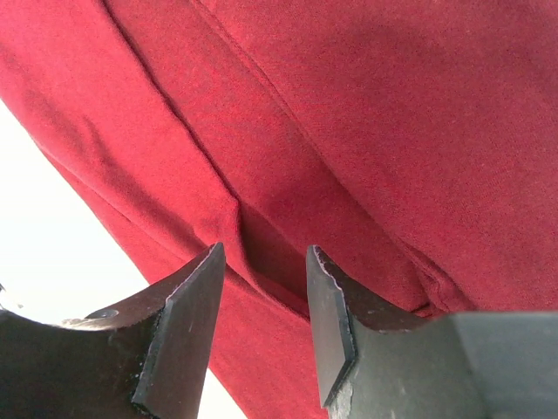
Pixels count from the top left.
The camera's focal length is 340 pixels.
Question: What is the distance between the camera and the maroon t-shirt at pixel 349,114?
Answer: It's roughly 5.5 inches from the lens.

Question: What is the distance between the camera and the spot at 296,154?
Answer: It's roughly 6.3 inches from the lens.

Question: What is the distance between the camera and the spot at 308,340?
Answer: It's roughly 7.6 inches from the lens.

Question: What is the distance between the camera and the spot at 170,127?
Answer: It's roughly 7.3 inches from the lens.

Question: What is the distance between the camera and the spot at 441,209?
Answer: It's roughly 5.2 inches from the lens.

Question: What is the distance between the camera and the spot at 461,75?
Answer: It's roughly 4.8 inches from the lens.

